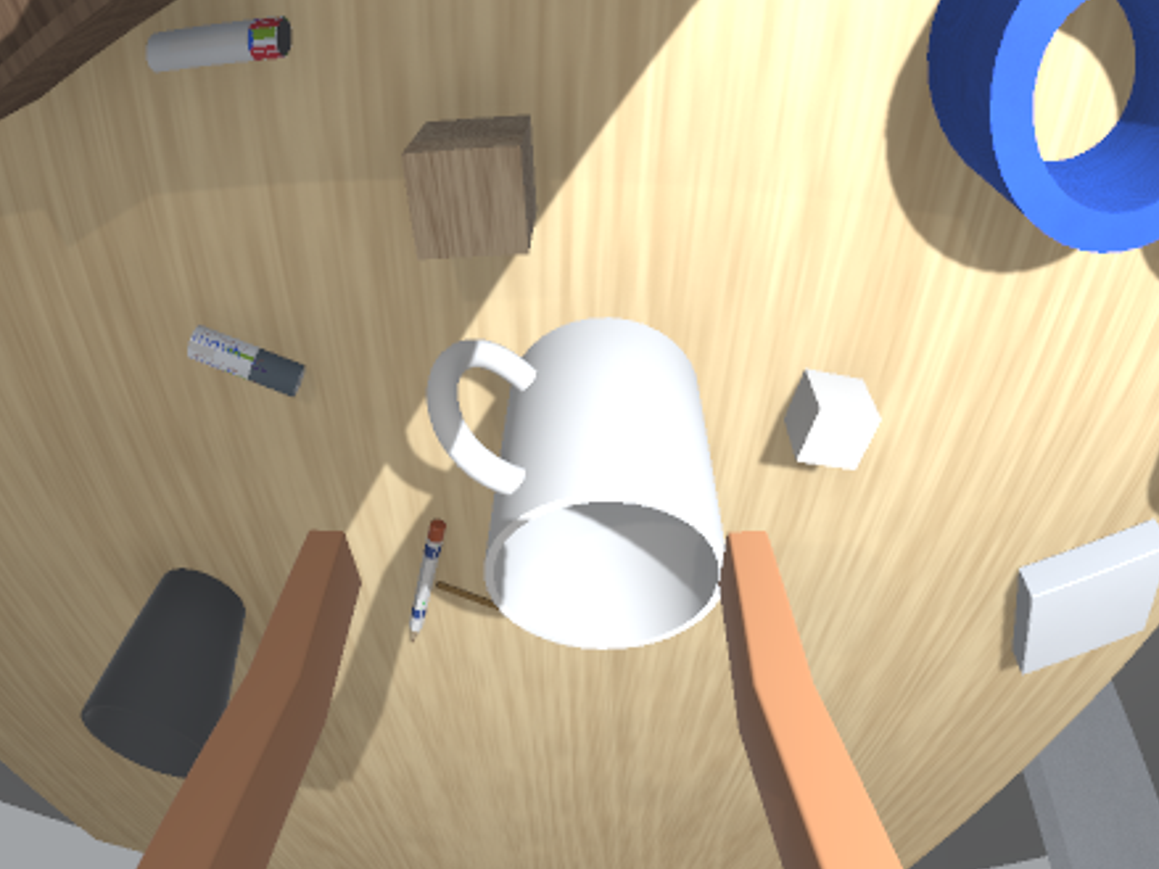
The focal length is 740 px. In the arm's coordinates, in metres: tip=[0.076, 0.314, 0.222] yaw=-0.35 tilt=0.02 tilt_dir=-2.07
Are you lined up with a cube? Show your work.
Cube: pixel (471, 188)
Going straight down, the gripper lands at: (569, 177)
Gap right in the picture ≈ -0.028 m
Gap up in the picture ≈ 0.010 m
Picture right, in the arm's axes = (cos(yaw), sin(yaw)) = (cos(-0.35), sin(-0.35)) = (0.939, -0.343)
Picture up, in the arm's axes = (-sin(yaw), cos(yaw)) = (0.343, 0.939)
Move = gap right × picture right + gap up × picture up = -0.028 × (0.939, -0.343) + 0.010 × (0.343, 0.939) = (-0.023, 0.019) m
Target = tip + move = (0.076, 0.314) + (-0.023, 0.019) = (0.053, 0.333) m
Distance to move = √((-0.023)² + 0.019²) = 0.030 m
Lined up (within 0.02 m)? 0.030 ≥ 0.02, so no
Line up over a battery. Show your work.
Battery: pixel (220, 43)
Going straight down, the gripper lands at: (569, 177)
Gap right in the picture ≈ -0.112 m
Gap up in the picture ≈ 0.061 m
Picture right, in the arm's axes = (cos(yaw), sin(yaw)) = (cos(-0.35), sin(-0.35)) = (0.939, -0.343)
Picture up, in the arm's axes = (-sin(yaw), cos(yaw)) = (0.343, 0.939)
Move = gap right × picture right + gap up × picture up = -0.112 × (0.939, -0.343) + 0.061 × (0.343, 0.939) = (-0.084, 0.096) m
Target = tip + move = (0.076, 0.314) + (-0.084, 0.096) = (-0.008, 0.410) m
Distance to move = √((-0.084)² + 0.096²) = 0.128 m
Lined up already (within 0.02 m)? 0.128 ≥ 0.02, so no
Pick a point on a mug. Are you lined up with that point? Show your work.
Mug: pixel (579, 445)
Going straight down, the gripper lands at: (569, 177)
Gap right in the picture ≈ 0.003 m
Gap up in the picture ≈ -0.057 m
Picture right, in the arm's axes = (cos(yaw), sin(yaw)) = (cos(-0.35), sin(-0.35)) = (0.939, -0.343)
Picture up, in the arm's axes = (-sin(yaw), cos(yaw)) = (0.343, 0.939)
Move = gap right × picture right + gap up × picture up = 0.003 × (0.939, -0.343) + (-0.057) × (0.343, 0.939) = (-0.017, -0.055) m
Target = tip + move = (0.076, 0.314) + (-0.017, -0.055) = (0.059, 0.259) m
Distance to move = √((-0.017)² + (-0.055)²) = 0.058 m
Lined up (within 0.02 m)? 0.058 ≥ 0.02, so no
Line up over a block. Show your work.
Block: pixel (830, 421)
Going straight down, the gripper lands at: (569, 177)
Gap right in the picture ≈ 0.099 m
Gap up in the picture ≈ -0.085 m
Picture right, in the arm's axes = (cos(yaw), sin(yaw)) = (cos(-0.35), sin(-0.35)) = (0.939, -0.343)
Picture up, in the arm's axes = (-sin(yaw), cos(yaw)) = (0.343, 0.939)
Move = gap right × picture right + gap up × picture up = 0.099 × (0.939, -0.343) + (-0.085) × (0.343, 0.939) = (0.064, -0.114) m
Target = tip + move = (0.076, 0.314) + (0.064, -0.114) = (0.140, 0.200) m
Distance to move = √(0.064² + (-0.114)²) = 0.131 m
Lined up already (within 0.02 m)? 0.131 ≥ 0.02, so no
